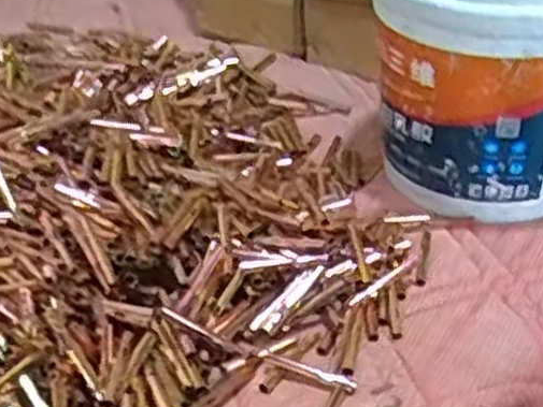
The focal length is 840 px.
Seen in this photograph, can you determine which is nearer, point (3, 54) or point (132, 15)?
point (3, 54)

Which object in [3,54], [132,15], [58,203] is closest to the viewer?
[58,203]

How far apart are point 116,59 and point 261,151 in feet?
0.61

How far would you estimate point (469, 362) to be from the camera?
514 mm

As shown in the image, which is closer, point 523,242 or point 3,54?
point 523,242

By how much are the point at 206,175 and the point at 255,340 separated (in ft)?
0.55

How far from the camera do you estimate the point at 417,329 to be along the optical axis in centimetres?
54.9

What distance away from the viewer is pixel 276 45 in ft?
2.96

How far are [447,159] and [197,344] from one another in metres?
0.23

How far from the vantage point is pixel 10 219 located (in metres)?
0.60

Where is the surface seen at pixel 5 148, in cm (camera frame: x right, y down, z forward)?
(-18.9, -3.8, 66.0)

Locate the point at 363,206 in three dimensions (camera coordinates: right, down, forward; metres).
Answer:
(0.074, 0.003, 0.673)

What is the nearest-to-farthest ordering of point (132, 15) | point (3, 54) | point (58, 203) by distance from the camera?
point (58, 203) < point (3, 54) < point (132, 15)

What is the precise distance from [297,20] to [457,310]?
411mm

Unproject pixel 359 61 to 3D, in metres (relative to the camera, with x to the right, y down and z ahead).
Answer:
(0.090, -0.142, 0.863)

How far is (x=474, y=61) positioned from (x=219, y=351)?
0.26 meters

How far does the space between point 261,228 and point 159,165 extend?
11.7 cm

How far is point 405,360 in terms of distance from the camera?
526 millimetres

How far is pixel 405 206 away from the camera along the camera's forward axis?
681 mm

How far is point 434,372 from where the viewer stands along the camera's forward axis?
0.51 m

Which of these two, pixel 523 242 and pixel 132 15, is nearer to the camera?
pixel 523 242

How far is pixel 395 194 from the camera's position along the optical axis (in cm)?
69.2

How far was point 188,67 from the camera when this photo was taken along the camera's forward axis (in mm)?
837
